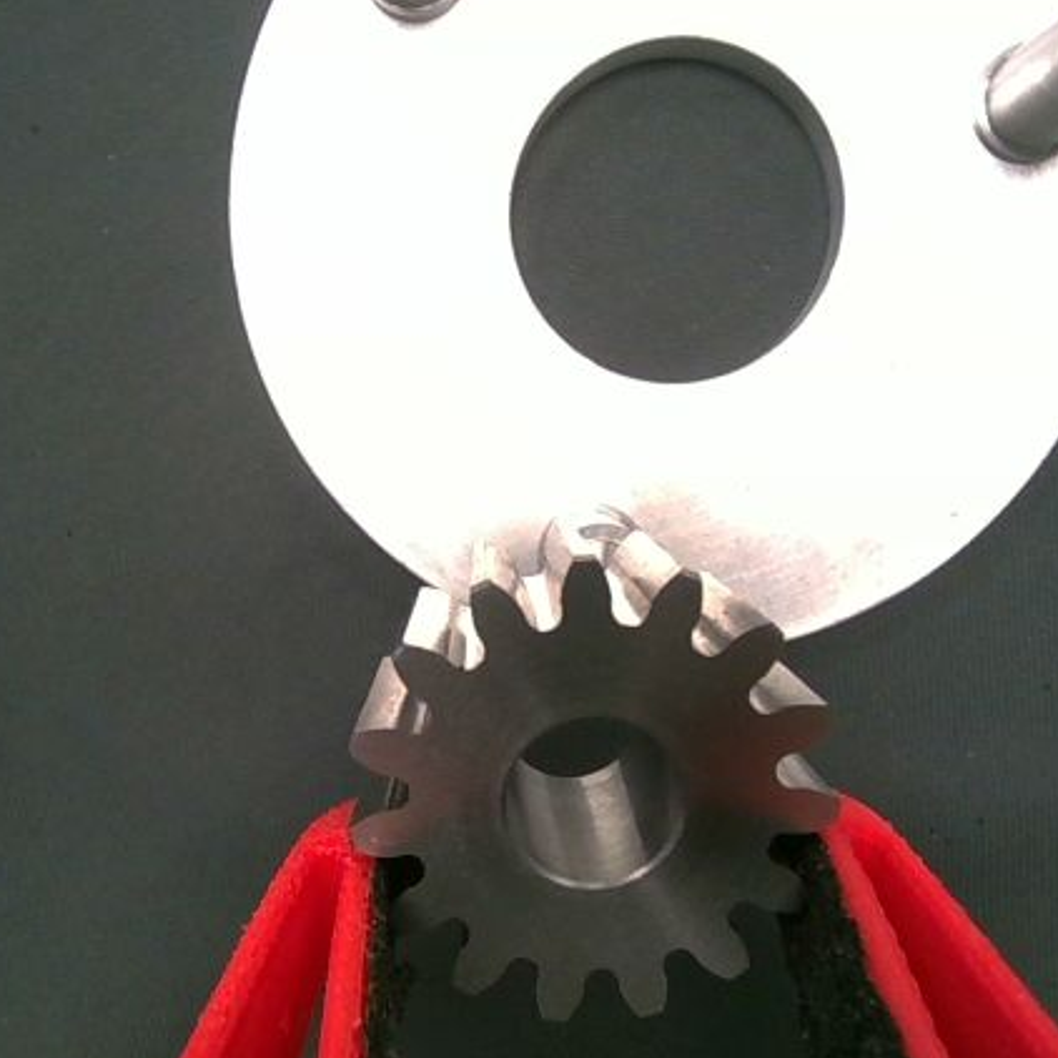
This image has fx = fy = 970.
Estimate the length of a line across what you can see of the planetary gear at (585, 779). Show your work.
Actual size ~ 4.0 cm
Opposite edges: (456, 965), (720, 587)
Apparent size = sqrt((720 - 456)**2 + (965 - 587)**2) = 461 px
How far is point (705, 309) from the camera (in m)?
0.152
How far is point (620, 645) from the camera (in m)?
0.077
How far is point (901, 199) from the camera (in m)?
0.142
